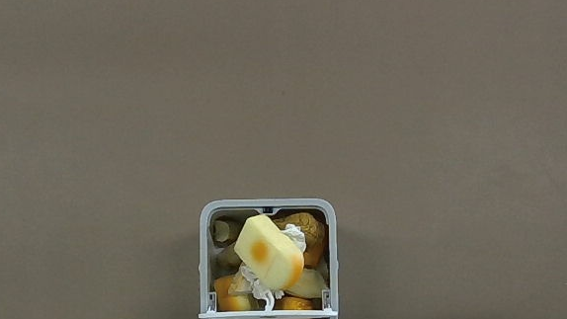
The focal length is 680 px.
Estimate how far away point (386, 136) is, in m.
0.88
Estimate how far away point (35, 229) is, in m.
0.86
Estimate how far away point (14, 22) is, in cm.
88.6
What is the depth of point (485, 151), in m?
0.87
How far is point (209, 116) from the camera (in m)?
0.88
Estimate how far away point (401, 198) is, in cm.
86.5
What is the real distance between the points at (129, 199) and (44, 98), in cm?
17.4
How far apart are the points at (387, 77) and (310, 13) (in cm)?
13.2
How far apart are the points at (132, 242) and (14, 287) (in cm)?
15.8
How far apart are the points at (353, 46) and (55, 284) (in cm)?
49.0
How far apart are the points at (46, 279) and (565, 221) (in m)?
0.66
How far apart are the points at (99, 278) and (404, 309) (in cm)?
38.5
